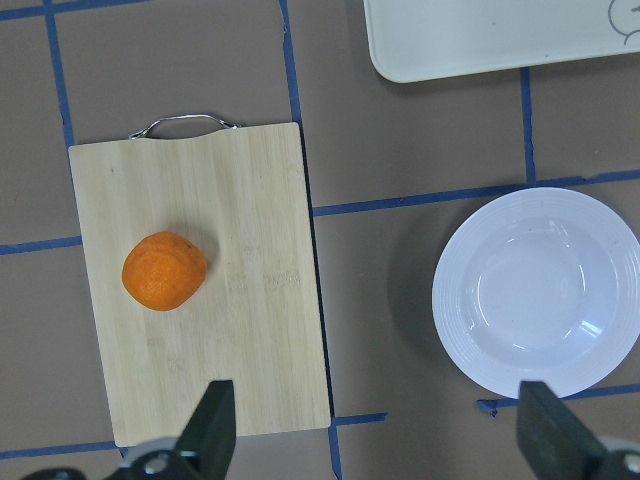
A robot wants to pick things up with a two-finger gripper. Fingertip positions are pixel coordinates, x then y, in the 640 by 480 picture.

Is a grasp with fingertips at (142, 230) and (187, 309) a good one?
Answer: Yes

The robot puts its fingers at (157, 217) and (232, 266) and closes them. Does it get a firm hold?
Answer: No

